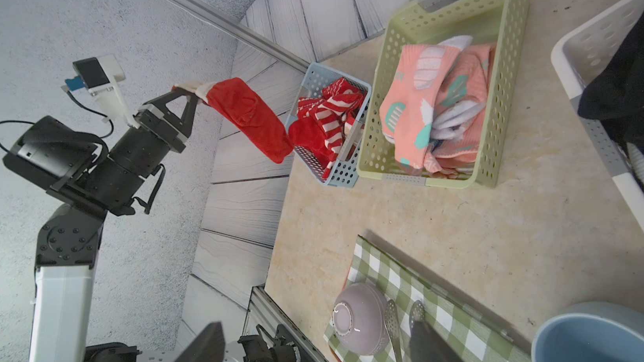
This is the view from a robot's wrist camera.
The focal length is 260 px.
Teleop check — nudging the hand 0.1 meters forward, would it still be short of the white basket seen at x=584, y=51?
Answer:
yep
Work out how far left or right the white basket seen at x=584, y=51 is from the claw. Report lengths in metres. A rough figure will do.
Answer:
0.28 meters to the right
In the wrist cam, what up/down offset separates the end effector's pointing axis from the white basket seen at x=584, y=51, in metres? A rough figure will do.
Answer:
0.07 meters up
